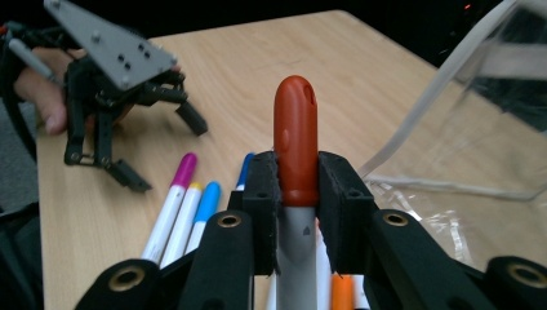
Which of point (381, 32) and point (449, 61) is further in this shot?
point (381, 32)

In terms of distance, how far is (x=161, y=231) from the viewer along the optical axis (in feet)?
0.78

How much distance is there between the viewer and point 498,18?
16.2cm

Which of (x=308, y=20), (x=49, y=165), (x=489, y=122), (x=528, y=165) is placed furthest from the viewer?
(x=308, y=20)

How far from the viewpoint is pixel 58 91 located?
243mm

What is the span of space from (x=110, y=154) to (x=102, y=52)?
87mm

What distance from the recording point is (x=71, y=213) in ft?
0.84

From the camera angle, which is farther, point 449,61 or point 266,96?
point 266,96

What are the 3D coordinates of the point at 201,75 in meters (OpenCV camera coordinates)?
(-0.107, -0.120, 0.422)

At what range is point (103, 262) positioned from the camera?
0.754 ft

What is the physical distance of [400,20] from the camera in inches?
57.99

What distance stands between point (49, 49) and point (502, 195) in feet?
1.57

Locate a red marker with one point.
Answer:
[296,138]

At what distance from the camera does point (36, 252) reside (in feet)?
0.96

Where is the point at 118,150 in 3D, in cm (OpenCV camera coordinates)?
(-17.2, -0.5, 31.0)

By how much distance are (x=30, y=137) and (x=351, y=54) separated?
483 millimetres

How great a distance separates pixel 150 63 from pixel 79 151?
0.309ft

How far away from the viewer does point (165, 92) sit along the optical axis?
293 millimetres
